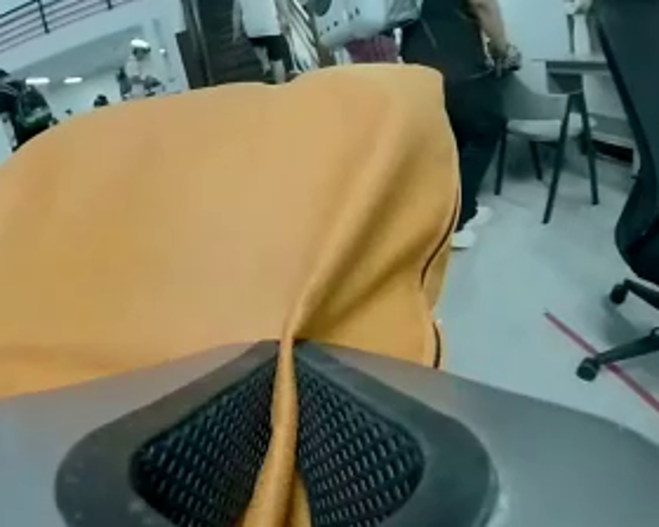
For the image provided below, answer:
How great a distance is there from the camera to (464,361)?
1197 millimetres

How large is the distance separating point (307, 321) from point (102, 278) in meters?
0.09

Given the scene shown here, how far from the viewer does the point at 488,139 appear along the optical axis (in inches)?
53.28

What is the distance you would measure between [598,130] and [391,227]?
8.532 ft

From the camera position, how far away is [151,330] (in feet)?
0.43

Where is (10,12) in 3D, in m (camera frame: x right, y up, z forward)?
(-5.596, 4.038, 3.698)

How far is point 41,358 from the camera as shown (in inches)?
5.10

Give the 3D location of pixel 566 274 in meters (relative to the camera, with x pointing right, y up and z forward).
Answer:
(0.964, -0.083, 1.369)

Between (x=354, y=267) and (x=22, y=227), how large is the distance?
156mm

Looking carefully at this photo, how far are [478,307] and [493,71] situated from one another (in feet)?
3.00

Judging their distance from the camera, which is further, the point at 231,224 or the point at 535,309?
the point at 535,309

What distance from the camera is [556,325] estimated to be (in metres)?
1.19

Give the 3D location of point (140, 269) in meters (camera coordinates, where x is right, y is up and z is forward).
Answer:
(-0.076, -0.005, 0.135)

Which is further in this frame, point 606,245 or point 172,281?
point 606,245

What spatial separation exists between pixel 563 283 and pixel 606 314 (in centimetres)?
22.3

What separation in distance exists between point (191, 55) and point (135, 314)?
3.48 metres

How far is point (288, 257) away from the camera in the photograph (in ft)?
0.43

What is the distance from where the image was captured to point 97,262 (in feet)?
0.44

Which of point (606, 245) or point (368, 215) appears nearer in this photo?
point (368, 215)

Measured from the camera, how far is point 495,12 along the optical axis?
1.05 meters

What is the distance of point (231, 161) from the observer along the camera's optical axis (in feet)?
0.46
